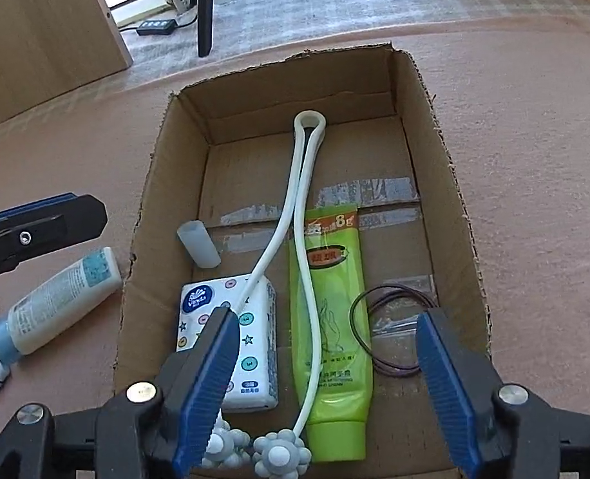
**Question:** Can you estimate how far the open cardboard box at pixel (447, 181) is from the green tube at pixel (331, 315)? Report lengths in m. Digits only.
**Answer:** 0.092

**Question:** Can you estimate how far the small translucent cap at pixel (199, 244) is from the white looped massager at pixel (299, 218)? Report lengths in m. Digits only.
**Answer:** 0.064

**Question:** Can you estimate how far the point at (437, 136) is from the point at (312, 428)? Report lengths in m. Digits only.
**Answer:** 0.159

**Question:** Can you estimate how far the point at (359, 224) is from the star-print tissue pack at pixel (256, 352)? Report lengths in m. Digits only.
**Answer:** 0.104

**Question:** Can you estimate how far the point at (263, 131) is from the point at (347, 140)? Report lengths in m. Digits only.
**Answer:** 0.066

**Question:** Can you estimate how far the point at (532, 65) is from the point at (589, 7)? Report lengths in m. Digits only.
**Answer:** 0.171

